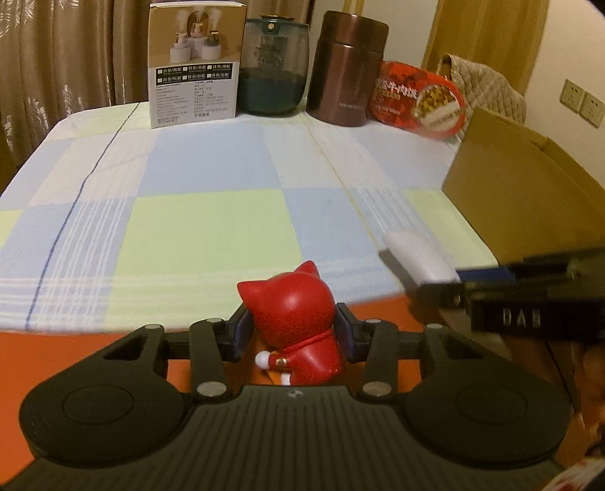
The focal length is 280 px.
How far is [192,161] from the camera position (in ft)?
0.97

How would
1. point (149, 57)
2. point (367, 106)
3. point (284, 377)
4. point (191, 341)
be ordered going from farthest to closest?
point (367, 106)
point (149, 57)
point (284, 377)
point (191, 341)

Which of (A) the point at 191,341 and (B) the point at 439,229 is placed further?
(B) the point at 439,229

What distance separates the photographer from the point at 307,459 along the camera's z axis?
0.04 meters

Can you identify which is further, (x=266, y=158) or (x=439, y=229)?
(x=266, y=158)

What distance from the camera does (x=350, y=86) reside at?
395mm

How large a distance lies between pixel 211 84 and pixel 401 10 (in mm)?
572

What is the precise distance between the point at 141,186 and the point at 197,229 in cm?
9.2

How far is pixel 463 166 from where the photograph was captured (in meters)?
0.30

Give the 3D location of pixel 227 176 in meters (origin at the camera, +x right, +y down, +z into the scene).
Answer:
(-0.072, -0.067, 0.285)

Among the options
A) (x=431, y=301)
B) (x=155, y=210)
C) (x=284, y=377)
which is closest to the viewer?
(x=284, y=377)

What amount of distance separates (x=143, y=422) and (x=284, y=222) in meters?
0.21

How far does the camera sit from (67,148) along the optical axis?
28.8cm

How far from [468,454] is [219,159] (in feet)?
1.07

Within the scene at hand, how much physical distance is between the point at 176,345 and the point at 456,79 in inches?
27.35

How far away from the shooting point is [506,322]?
10.0cm

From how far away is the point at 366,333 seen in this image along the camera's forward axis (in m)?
0.11

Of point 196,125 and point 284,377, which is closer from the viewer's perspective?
point 284,377

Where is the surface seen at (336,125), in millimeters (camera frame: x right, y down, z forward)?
(66, -190, 436)

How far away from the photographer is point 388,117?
48.0 centimetres

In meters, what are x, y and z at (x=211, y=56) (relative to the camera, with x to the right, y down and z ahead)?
(-0.114, -0.251, 0.313)

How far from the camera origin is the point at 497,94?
0.55 m

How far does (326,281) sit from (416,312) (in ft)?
0.24
